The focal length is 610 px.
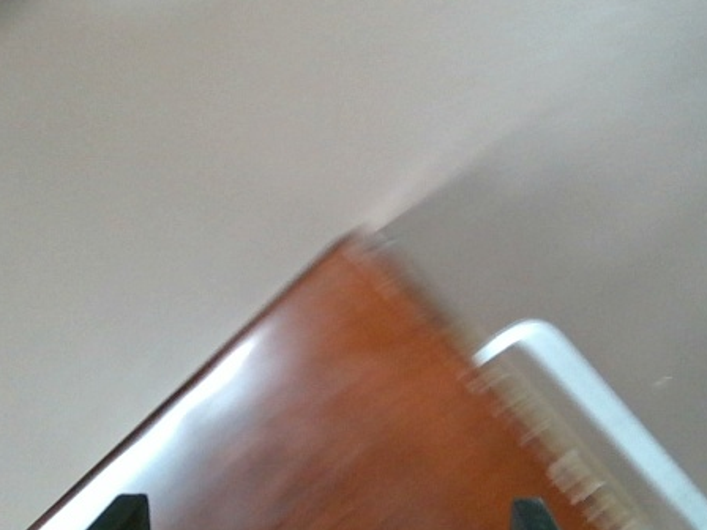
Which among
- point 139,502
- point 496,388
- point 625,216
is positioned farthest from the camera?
point 625,216

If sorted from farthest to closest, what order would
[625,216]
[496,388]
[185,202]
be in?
[185,202], [625,216], [496,388]

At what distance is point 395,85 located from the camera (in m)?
0.476

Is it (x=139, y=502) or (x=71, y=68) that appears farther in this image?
(x=71, y=68)

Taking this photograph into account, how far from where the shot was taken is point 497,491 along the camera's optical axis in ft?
0.893

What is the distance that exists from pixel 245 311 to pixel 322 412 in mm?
234

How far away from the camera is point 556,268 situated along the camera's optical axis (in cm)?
46.8

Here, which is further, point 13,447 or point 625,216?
point 13,447

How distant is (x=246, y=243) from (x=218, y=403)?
229 millimetres

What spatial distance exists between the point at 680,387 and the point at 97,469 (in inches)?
16.35

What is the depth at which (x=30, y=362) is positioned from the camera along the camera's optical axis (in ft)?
1.705

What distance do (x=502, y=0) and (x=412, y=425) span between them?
342mm

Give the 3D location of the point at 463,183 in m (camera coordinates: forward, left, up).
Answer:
(0.473, -0.085, 0.062)

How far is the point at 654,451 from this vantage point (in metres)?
0.319

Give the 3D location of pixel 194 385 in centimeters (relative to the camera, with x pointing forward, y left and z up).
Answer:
(28.4, 7.4, -5.7)

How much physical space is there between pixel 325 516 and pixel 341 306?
0.099 m

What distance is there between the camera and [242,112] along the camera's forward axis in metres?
0.490

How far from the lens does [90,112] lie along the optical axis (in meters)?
0.503

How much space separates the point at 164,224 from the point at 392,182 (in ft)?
0.612

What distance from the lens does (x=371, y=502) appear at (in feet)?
0.910

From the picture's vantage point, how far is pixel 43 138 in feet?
1.668

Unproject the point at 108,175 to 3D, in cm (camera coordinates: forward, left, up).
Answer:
(50.4, 19.9, 7.2)

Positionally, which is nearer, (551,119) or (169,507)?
(169,507)
